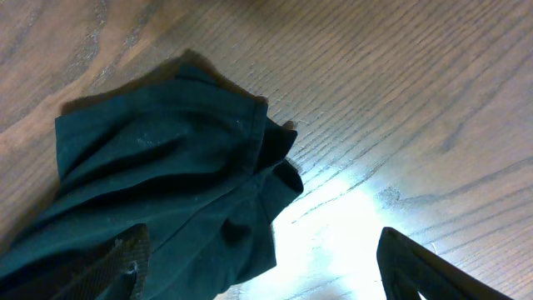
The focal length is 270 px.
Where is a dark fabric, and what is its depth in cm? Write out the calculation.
Position in the image: (172, 163)
Endpoints: (59, 176), (302, 190)
Apparent size = sqrt((302 - 59)^2 + (190 - 176)^2) = 243 px
True size: about 18.0 cm
Distance = focal length * true size / apparent size = 270 * 18.0 / 243 = 20.0 cm
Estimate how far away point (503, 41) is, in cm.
16.9
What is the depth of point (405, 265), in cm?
7.9
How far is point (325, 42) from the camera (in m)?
0.170
